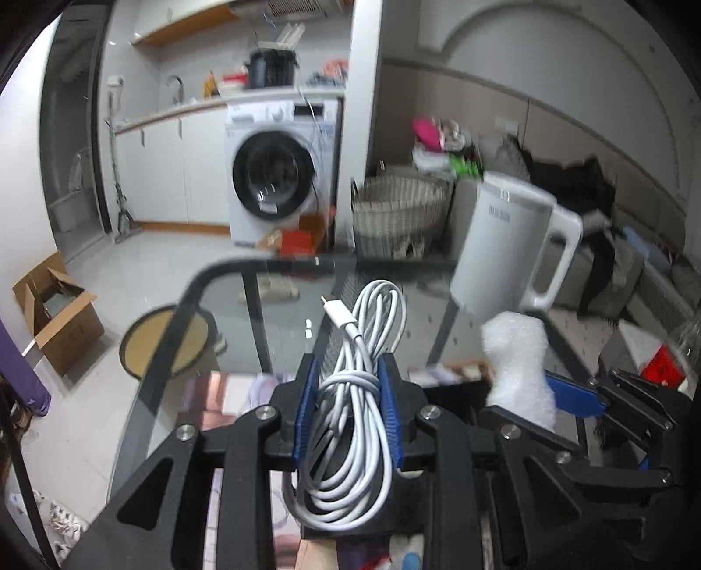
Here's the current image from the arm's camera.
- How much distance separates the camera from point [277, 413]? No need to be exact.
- 3 in
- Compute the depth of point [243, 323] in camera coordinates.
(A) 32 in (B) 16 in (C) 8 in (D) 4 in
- B
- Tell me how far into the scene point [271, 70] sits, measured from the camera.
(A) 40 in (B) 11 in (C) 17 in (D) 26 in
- A
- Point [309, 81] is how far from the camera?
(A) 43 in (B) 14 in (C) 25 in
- A
